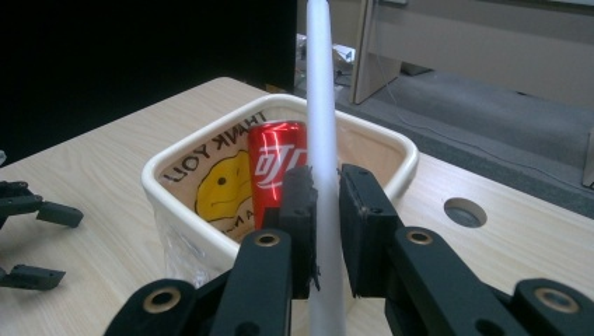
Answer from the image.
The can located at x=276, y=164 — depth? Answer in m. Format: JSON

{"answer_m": 0.254}

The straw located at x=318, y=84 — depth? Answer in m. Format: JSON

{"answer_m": 0.131}

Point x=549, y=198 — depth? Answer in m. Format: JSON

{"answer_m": 1.254}

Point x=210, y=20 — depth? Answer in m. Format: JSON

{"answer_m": 1.160}

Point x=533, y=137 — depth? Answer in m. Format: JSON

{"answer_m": 1.566}

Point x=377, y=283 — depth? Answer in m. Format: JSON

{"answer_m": 0.079}

